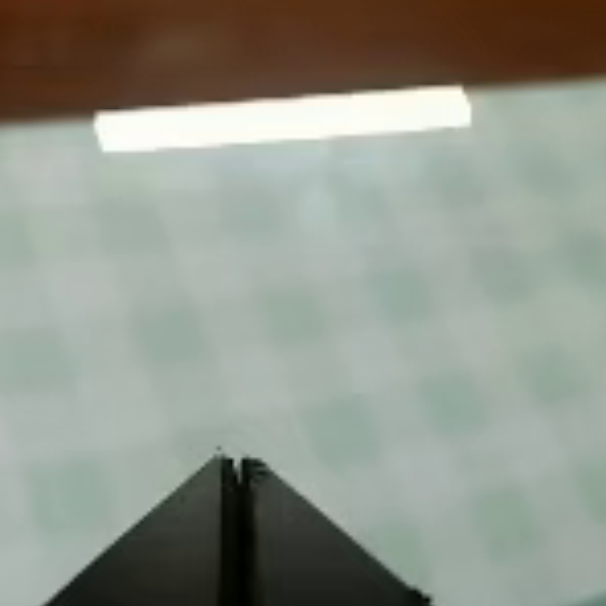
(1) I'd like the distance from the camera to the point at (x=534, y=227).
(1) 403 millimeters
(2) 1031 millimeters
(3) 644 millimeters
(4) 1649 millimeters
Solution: (3)
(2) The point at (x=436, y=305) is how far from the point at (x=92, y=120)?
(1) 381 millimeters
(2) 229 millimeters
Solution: (2)
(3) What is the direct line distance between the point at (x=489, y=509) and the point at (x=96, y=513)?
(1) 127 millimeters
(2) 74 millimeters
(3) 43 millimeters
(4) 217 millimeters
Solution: (4)
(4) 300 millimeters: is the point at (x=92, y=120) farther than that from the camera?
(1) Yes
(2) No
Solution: (1)
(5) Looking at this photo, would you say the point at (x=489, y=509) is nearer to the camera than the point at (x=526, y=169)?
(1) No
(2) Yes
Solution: (2)
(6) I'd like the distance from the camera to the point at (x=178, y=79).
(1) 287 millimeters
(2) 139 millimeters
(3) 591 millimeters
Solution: (3)
